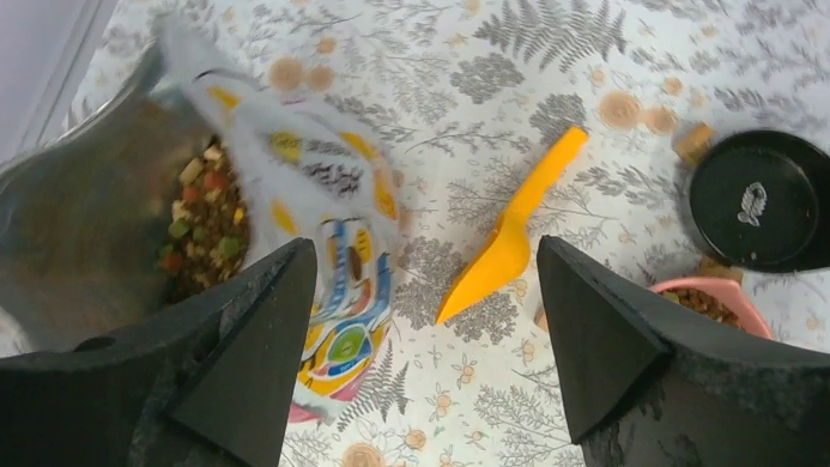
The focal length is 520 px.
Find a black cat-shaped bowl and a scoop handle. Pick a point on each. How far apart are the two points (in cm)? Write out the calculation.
Black cat-shaped bowl: pixel (771, 194), depth: about 46.4 cm
Scoop handle: pixel (563, 152), depth: about 49.7 cm
Offset across the image: about 18.5 cm
Depth offset = 49.7 - 46.4 = 3.3 cm
Total distance = sqrt(offset across the image^2 + depth offset^2) = sqrt(18.5^2 + 3.3^2) = 18.8 cm
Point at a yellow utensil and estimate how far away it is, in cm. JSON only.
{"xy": [500, 262], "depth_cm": 45.5}
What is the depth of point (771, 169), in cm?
46.7
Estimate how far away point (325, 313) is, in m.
0.31
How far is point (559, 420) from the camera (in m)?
0.47
